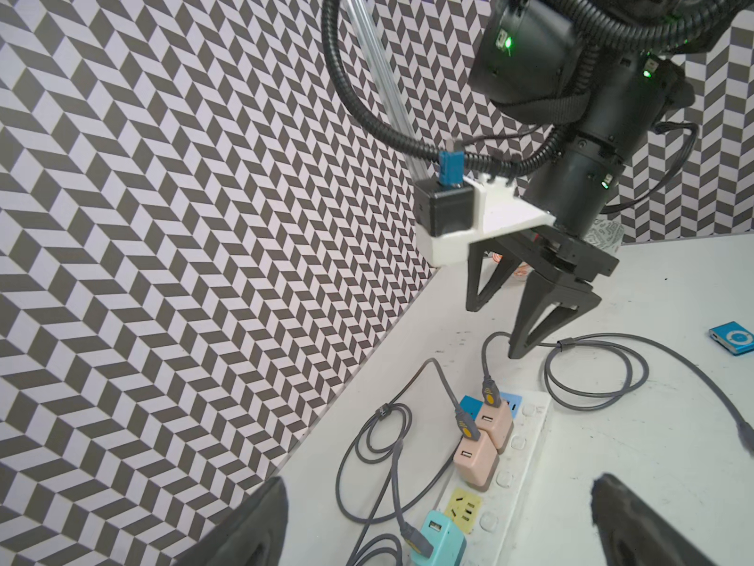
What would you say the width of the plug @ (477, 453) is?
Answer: 0.046 metres, roughly.
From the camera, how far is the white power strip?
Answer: About 0.309 metres.
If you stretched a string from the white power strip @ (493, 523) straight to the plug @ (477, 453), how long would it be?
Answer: Approximately 0.061 metres.
